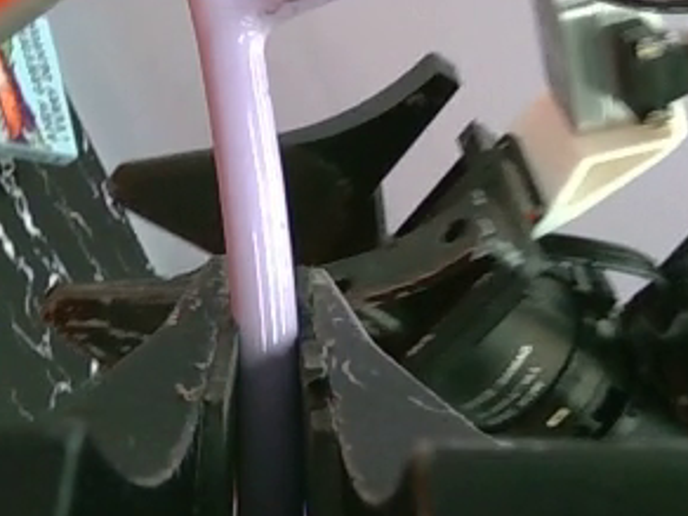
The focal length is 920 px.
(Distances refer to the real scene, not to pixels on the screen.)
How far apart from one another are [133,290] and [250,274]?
13.6cm

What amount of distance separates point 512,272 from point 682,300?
8.0 centimetres

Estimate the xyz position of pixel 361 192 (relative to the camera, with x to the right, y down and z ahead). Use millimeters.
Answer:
(6, -23, 313)

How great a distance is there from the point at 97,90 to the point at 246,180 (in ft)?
2.583

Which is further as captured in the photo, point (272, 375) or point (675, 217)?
point (675, 217)

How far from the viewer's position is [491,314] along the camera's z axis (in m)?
0.223

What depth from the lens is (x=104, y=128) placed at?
0.849 metres

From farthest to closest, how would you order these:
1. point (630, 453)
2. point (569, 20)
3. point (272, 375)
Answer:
point (569, 20) → point (272, 375) → point (630, 453)

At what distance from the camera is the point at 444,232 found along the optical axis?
23.1 cm

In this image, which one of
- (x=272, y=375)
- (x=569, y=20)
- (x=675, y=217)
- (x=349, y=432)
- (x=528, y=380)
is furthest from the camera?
(x=675, y=217)

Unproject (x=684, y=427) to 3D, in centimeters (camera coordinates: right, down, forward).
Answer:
(9.6, 4.8, 27.2)

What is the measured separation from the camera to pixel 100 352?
0.250 m

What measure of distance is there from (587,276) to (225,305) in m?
0.181

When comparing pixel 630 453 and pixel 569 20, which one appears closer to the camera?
pixel 630 453

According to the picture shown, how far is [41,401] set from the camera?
2.200ft

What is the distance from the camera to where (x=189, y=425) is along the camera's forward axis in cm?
8.2

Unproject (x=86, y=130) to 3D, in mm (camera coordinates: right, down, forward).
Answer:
(-236, -116, 819)

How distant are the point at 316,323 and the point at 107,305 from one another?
13.7 centimetres

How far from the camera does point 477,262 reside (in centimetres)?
22.1

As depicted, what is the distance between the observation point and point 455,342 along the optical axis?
0.226 m

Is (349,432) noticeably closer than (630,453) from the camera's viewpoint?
No

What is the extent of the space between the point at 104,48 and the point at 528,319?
68.0 centimetres

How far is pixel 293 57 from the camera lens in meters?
0.781
